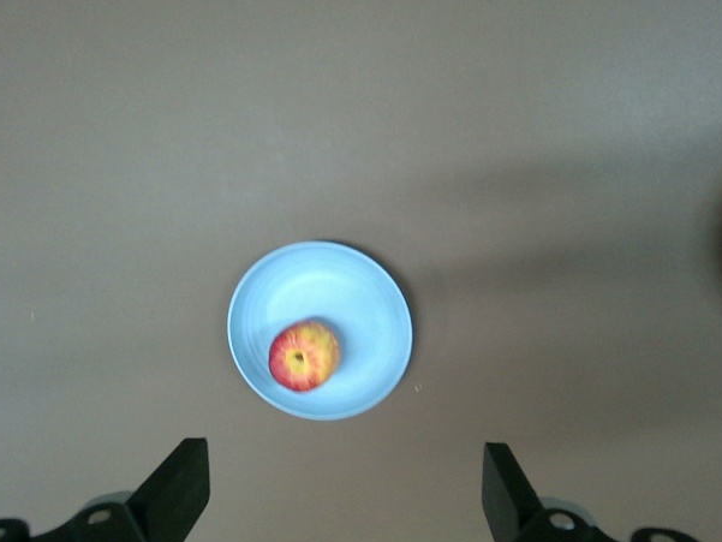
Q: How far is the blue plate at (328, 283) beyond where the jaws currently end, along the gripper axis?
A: roughly 34.8 centimetres
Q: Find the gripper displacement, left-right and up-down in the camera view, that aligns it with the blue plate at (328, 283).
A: 4.2 centimetres to the left / 4.3 centimetres up
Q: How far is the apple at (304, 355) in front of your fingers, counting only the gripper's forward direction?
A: roughly 29.9 centimetres
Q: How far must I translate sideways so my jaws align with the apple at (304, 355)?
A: 6.2 centimetres to the left
